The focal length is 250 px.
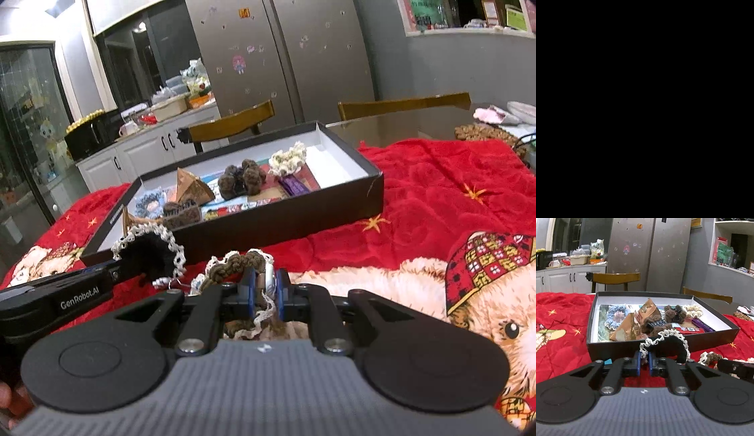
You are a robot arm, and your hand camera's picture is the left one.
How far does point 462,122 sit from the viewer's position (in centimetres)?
39.7

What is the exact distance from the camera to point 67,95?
1.631m

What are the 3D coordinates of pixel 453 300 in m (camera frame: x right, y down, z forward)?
(0.120, 0.055, 0.118)

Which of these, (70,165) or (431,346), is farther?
(70,165)

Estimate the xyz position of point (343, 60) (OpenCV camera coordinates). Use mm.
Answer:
(444, -870, 1173)

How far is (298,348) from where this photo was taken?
56mm

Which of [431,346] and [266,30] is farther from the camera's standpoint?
[266,30]

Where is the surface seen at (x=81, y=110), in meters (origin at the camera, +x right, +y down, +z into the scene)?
(-1.782, -0.999, 1.781)

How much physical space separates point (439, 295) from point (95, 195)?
0.655 metres

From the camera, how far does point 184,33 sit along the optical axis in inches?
64.51

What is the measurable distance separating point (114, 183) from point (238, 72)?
137.8cm

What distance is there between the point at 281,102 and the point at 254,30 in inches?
17.41

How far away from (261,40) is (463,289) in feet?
4.547

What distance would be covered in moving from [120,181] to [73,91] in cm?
113.9

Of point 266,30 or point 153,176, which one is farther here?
point 266,30

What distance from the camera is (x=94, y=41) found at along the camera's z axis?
4.957ft

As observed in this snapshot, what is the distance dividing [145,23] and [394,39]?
201.1 centimetres

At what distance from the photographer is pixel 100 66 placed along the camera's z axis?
1640mm

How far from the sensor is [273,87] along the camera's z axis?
1.242 metres

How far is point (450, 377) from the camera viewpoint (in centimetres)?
3.5

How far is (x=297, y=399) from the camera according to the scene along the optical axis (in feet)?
0.126

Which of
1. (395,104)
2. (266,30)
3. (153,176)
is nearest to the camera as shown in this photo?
(153,176)

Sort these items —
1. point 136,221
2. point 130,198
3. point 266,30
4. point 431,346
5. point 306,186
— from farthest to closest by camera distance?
1. point 266,30
2. point 130,198
3. point 306,186
4. point 136,221
5. point 431,346
